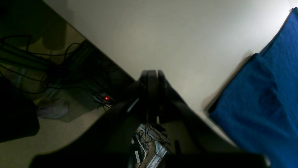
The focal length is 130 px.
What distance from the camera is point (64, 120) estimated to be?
802 mm

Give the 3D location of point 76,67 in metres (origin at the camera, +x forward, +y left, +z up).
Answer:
(0.818, 0.486, 0.117)

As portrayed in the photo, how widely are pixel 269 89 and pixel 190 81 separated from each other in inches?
5.96

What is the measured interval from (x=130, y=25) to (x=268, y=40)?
24.8cm

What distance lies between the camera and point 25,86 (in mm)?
763

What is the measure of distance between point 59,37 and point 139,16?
896 millimetres

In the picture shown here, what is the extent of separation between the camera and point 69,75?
808 mm

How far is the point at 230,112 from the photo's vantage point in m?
0.20

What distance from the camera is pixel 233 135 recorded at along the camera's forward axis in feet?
0.66

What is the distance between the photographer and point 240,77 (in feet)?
0.69

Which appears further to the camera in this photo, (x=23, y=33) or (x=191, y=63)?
(x=23, y=33)

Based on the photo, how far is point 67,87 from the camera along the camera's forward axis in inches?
31.90

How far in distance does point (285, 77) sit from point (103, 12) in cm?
33.6

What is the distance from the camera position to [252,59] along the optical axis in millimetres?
214

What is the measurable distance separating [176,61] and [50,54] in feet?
3.10

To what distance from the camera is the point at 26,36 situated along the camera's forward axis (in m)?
0.80

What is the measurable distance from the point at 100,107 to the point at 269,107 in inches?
32.87

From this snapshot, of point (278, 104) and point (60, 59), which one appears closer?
point (278, 104)

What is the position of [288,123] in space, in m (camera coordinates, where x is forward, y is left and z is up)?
(0.227, -0.253, -0.070)

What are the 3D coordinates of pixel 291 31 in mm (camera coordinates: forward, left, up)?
(238, -270, 103)

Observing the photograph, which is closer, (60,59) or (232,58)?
(232,58)
